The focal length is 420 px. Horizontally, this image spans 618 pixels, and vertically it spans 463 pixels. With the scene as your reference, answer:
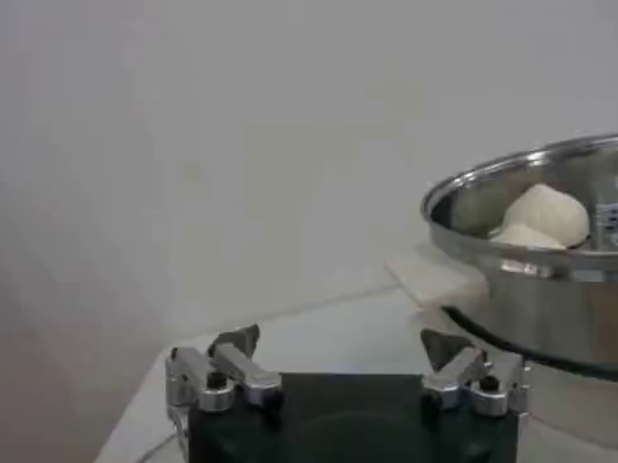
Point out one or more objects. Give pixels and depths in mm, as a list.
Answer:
- steamer wall (588,296): 198 mm

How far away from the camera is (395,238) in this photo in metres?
0.675

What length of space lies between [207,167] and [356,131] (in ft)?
0.780

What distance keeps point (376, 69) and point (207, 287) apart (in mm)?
443

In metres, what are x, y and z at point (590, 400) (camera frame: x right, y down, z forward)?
(0.154, 0.093, 0.221)

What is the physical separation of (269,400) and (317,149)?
0.543 metres

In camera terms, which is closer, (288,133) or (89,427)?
(288,133)

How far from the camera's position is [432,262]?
285 mm

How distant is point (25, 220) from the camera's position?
0.687 meters

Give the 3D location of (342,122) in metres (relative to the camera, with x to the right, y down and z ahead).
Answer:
(0.051, -0.163, 0.621)

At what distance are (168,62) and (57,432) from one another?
737 mm

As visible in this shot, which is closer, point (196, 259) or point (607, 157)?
point (607, 157)

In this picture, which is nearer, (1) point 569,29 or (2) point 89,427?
(1) point 569,29

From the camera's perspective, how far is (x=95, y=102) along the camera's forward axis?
626 millimetres

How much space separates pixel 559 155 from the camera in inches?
16.28

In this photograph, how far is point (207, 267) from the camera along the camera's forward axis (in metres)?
0.703

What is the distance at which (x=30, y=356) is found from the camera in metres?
0.770

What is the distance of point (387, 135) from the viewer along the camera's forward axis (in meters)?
0.625
